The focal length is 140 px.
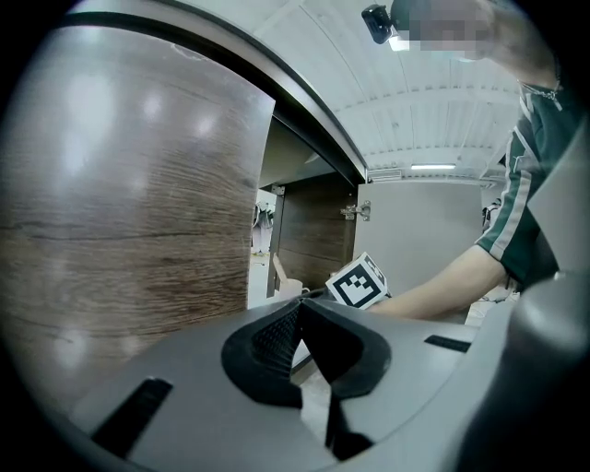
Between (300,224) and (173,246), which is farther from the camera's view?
(300,224)

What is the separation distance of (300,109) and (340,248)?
412 mm

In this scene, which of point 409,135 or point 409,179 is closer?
point 409,135

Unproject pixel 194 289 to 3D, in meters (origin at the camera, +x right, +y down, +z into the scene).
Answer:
(-0.090, 0.050, 0.100)

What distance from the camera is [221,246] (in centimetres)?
12.0

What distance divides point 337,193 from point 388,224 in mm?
212

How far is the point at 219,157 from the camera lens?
0.359 ft

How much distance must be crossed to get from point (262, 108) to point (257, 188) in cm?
10.4

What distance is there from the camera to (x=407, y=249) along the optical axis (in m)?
0.31

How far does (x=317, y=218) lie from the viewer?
0.54 m

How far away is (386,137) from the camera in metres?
2.52

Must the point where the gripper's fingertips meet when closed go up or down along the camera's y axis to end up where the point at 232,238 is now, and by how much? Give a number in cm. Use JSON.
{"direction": "up", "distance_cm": 4.8}

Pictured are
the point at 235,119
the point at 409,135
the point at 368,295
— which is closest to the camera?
the point at 235,119

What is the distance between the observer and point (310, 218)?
569mm

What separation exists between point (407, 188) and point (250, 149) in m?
0.40

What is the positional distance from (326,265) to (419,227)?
32.6 cm

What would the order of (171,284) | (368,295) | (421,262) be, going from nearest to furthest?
(171,284)
(368,295)
(421,262)

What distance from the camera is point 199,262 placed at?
0.10 meters

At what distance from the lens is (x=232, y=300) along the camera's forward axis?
0.13 m

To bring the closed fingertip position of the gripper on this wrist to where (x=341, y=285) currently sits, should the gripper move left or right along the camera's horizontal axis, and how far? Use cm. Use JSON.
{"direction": "right", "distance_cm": 5.6}

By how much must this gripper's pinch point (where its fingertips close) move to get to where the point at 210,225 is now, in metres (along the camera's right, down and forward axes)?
(-0.085, -0.060, 0.001)

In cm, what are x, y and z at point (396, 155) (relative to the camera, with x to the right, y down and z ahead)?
(257.7, -202.5, 286.2)

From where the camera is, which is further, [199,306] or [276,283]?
[276,283]

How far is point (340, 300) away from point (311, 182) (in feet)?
1.66

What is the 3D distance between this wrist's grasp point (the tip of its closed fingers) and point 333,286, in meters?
0.10

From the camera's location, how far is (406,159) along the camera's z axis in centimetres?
286.7

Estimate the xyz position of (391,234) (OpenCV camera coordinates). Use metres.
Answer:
(0.262, 0.004, 0.344)
